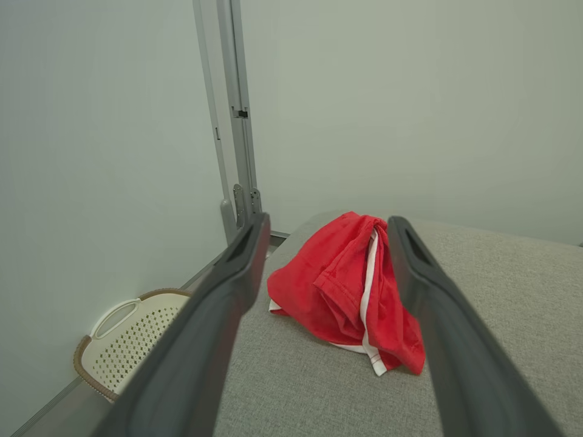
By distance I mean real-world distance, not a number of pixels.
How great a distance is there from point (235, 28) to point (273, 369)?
0.670 m

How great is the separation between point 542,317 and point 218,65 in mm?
735

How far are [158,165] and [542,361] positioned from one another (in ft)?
2.245

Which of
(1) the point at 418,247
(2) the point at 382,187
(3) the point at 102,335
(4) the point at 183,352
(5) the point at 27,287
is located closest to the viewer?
(4) the point at 183,352

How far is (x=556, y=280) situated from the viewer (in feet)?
1.113

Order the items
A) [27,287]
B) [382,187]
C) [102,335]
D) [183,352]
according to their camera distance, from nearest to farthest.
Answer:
[183,352]
[27,287]
[102,335]
[382,187]

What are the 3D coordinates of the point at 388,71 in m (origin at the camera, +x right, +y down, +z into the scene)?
(0.202, -0.309, 0.592)

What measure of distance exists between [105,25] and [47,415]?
0.673m

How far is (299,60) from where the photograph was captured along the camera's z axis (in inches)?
25.01

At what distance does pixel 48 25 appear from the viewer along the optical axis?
0.438m

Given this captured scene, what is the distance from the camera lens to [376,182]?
0.718 meters

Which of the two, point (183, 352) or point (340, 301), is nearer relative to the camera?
point (183, 352)

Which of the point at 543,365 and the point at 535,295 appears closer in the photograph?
the point at 543,365

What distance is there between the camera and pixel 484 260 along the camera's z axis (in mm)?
381

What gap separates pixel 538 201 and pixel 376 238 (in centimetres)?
58.7

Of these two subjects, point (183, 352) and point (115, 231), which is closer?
point (183, 352)

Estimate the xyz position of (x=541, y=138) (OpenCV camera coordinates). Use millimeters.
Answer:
(524, -168, 562)

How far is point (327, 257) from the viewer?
29.3cm

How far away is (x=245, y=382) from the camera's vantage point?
272mm

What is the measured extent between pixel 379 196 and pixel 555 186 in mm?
389

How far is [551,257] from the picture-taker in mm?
384

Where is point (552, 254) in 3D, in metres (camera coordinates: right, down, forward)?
(0.376, 0.053, 0.389)

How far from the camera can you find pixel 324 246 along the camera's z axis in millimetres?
309
